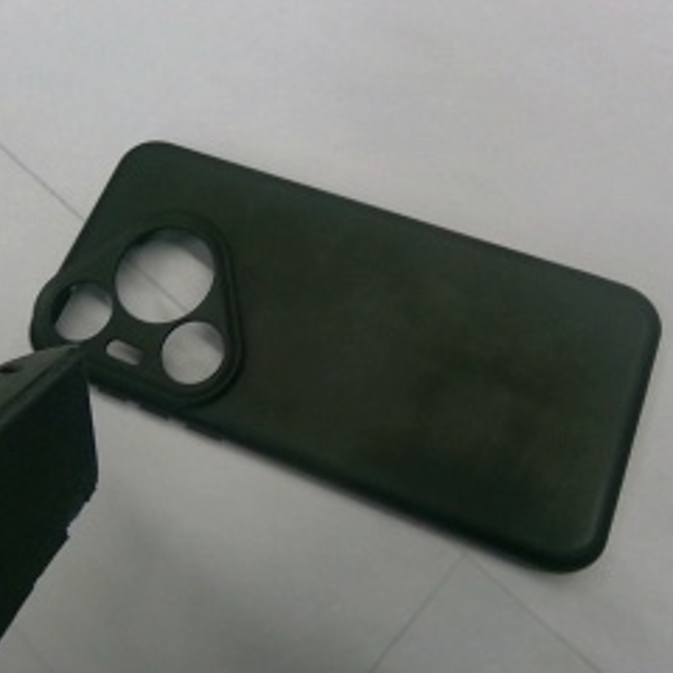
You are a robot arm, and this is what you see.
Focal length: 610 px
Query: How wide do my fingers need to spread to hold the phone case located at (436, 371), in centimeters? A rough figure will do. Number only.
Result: 8
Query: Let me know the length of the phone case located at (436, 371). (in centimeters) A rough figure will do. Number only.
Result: 16
